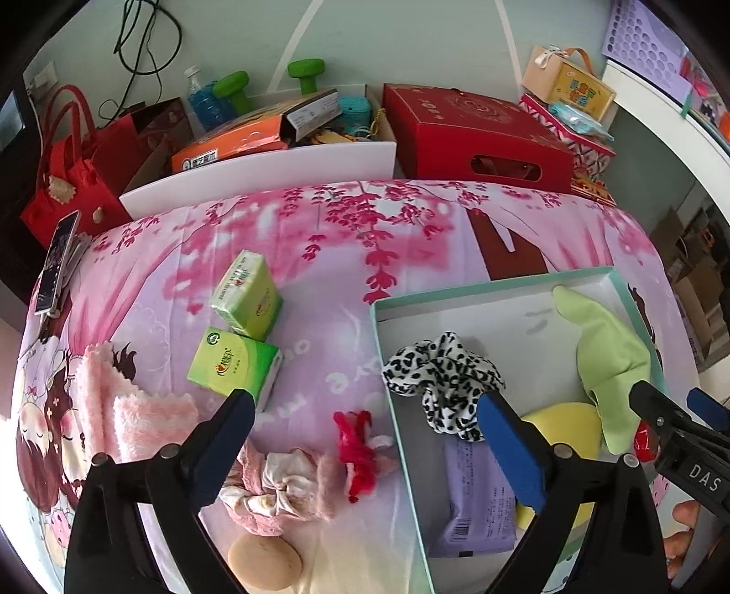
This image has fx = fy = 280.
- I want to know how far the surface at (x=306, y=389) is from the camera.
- 0.198 meters.
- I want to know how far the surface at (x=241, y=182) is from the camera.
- 0.307 meters.
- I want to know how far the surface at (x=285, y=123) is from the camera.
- 0.266 meters.
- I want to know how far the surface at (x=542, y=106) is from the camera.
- 0.398 meters.
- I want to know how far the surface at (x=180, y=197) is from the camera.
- 0.302 meters.
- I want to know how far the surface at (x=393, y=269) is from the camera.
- 0.251 meters.
